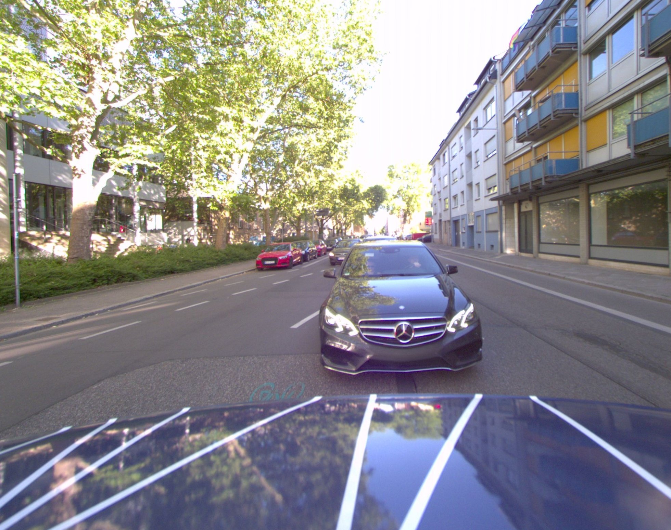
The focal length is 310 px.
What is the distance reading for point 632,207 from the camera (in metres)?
14.6

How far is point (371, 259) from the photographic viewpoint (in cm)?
492

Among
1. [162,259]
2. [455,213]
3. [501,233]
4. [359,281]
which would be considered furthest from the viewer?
[455,213]

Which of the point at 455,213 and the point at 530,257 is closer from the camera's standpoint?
the point at 530,257

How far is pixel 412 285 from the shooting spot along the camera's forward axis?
14.1 ft

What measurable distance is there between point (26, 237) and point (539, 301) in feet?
73.8

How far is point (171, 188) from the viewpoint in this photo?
39.6 m

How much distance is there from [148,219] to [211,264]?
2015 centimetres

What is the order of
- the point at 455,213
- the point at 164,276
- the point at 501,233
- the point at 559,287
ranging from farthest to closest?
the point at 455,213 > the point at 501,233 > the point at 164,276 > the point at 559,287

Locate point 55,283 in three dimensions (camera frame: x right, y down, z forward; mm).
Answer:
(-7648, 452, 9830)

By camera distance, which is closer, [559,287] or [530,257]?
[559,287]

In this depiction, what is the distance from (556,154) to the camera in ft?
43.9

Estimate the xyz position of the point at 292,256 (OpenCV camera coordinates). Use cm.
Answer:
(-216, -54, 1713)

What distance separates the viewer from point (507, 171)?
18.9 meters

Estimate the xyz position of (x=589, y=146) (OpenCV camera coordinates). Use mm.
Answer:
(10373, -4792, 11121)

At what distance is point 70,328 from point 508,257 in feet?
63.5

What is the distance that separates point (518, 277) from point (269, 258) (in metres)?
11.5

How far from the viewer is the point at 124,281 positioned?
39.1 feet

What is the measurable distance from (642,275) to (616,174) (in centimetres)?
361

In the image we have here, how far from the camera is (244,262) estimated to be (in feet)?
69.9

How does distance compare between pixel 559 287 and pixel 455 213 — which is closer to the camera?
pixel 559 287

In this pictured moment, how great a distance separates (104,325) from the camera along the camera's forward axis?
771cm

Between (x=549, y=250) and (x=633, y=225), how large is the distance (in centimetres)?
520
